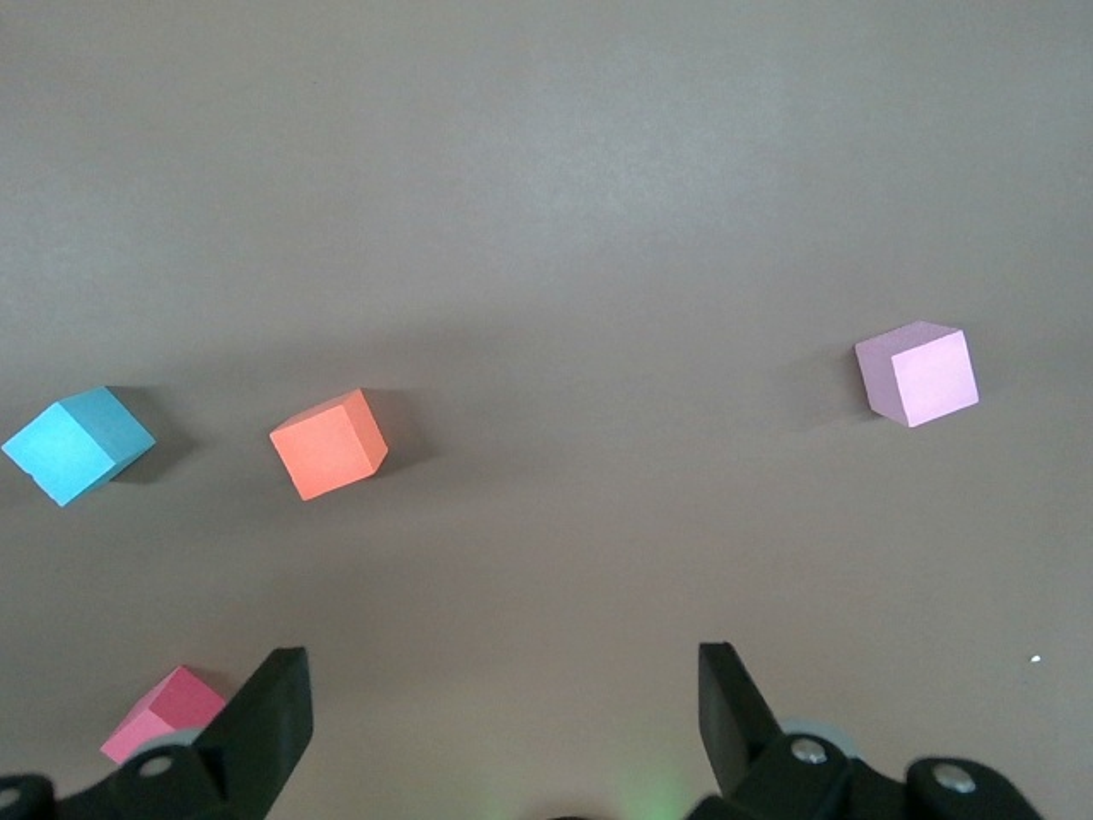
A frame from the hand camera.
If the goal is to get the light blue block at (86, 439) nearer the photo's vertical midline, should I tap its left or right side?
A. right
B. left

B.

Would it be a mistake to describe the purple block at (916, 368) as being to the left of the light blue block at (86, 439) in this photo?
A. no
B. yes

B.

After a horizontal flip of the picture, which one should I tell a viewer is the rightmost, the purple block at (916, 368) or the matte pinkish-red foam cube at (183, 701)?
A. the matte pinkish-red foam cube
B. the purple block

A.

